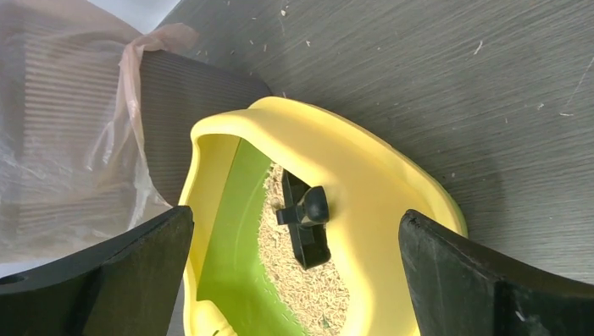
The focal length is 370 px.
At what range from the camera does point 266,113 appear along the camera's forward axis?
317 millimetres

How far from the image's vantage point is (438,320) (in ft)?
0.350

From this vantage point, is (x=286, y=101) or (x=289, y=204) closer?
(x=286, y=101)

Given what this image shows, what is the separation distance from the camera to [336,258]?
21.5 cm

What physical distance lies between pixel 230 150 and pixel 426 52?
0.219m

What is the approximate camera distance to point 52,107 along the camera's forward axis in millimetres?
285

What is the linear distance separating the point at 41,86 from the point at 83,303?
0.266 meters

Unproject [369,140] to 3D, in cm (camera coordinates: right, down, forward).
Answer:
(5.4, -2.1, 27.5)

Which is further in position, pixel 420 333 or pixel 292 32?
pixel 292 32

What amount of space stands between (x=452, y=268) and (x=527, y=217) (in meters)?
0.234

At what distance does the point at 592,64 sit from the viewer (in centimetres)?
25.6

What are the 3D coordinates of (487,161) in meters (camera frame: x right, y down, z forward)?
(0.160, -0.006, 0.305)

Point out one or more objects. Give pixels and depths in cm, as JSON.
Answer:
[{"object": "grey tabletop", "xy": [471, 48], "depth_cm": 31.5}]

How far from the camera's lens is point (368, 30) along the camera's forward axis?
0.390 metres

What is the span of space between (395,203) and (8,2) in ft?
1.119

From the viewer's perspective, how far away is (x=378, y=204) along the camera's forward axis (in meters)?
0.234

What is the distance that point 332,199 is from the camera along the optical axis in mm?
223

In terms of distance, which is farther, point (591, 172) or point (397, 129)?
point (397, 129)
